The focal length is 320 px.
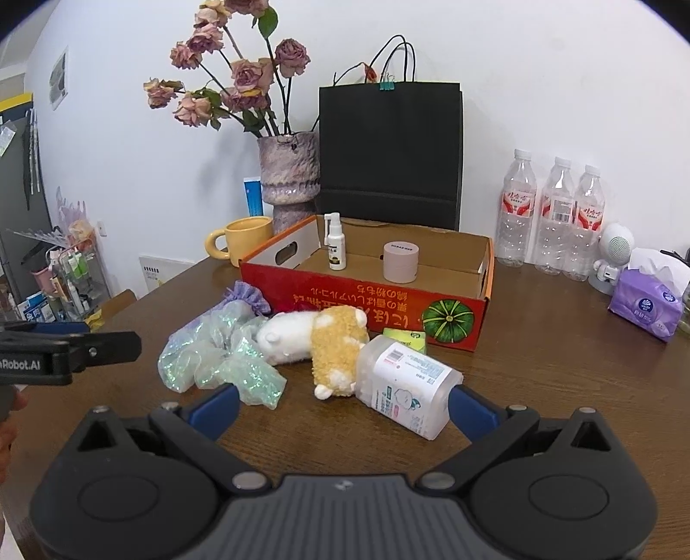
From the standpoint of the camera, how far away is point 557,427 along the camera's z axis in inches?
2.88

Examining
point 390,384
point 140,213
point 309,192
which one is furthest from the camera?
point 140,213

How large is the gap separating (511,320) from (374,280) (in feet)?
0.731

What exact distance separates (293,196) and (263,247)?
193 mm

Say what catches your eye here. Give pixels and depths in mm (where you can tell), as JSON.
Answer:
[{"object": "squat matte pink cylinder", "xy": [400, 263], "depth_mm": 477}, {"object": "plush toy", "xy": [319, 338], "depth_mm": 309}, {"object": "slim white spray bottle", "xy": [337, 248], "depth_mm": 521}, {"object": "shallow red cardboard box", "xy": [366, 297], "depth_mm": 369}, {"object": "translucent plastic bottle", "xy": [405, 388], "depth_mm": 239}, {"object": "small flat yellow-green packet", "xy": [405, 338]}]

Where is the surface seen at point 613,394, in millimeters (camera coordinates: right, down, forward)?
(310, 97, 264)

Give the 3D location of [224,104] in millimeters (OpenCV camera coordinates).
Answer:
(-256, -439, 544)

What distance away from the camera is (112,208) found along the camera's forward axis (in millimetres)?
1128

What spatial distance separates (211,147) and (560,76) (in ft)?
2.854

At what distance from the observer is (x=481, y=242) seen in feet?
1.612

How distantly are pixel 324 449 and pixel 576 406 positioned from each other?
263mm

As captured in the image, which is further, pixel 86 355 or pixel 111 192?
pixel 111 192

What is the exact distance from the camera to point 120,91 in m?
0.783

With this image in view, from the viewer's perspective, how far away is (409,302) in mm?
349

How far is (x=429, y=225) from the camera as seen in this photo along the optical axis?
518 mm

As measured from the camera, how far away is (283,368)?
1.126ft

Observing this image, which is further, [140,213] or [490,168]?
[140,213]

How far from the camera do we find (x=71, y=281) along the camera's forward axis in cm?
125.0
